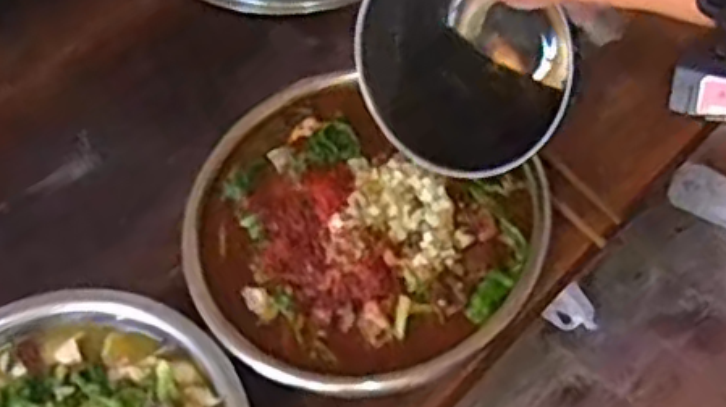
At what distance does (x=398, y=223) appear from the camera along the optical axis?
0.683 meters

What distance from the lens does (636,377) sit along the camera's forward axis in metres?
1.451

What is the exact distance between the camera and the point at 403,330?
649 mm

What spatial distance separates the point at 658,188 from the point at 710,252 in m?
0.143

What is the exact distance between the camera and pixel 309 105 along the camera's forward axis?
75.3 centimetres

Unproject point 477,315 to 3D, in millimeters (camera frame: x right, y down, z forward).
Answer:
(85, 82, 655)

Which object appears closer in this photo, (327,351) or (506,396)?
(327,351)

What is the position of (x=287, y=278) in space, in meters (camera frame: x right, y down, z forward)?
(-0.055, 0.056, 0.679)

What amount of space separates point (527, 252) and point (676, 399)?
89.0 cm

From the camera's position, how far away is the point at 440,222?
0.680 m

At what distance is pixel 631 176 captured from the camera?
0.815 m

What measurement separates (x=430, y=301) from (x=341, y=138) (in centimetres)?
16.2

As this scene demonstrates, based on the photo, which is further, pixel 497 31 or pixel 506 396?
pixel 506 396

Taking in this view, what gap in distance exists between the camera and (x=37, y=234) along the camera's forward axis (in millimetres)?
846

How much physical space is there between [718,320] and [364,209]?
1.002 meters

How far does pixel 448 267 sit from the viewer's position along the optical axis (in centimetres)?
66.9

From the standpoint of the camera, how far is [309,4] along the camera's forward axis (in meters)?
1.020

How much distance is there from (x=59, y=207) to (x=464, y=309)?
419 millimetres

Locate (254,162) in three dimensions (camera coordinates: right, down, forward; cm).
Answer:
(-8.6, -3.3, 74.1)

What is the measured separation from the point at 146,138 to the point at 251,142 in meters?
0.192
